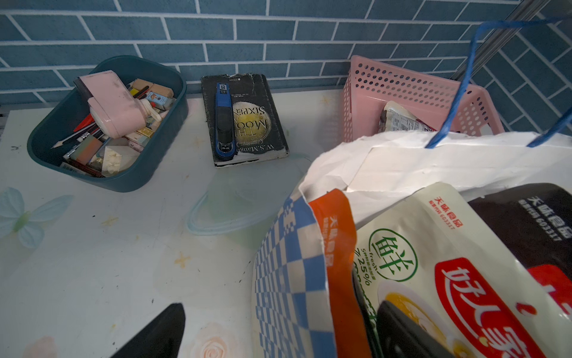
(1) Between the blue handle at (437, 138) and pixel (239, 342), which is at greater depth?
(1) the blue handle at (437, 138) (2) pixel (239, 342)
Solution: 2
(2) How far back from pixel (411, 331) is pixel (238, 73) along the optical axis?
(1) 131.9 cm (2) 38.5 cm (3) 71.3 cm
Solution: 2
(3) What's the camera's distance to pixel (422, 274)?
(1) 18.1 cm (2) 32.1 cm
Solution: 1
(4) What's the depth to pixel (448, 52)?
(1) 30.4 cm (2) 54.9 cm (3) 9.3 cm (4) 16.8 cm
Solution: 2
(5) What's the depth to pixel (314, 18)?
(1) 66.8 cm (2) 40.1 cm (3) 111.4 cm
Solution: 2
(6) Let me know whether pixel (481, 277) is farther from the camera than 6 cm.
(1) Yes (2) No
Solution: 1
